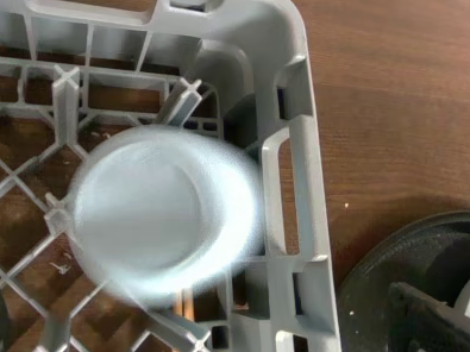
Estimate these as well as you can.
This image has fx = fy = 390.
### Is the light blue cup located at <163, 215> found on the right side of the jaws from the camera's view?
No

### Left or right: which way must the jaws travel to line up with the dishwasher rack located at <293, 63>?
Right

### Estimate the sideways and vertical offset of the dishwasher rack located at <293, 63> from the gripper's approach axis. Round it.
Right 5 cm / up 4 cm

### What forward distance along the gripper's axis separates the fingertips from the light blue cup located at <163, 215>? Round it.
6 cm

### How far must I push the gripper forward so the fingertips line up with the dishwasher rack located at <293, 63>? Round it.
12 cm

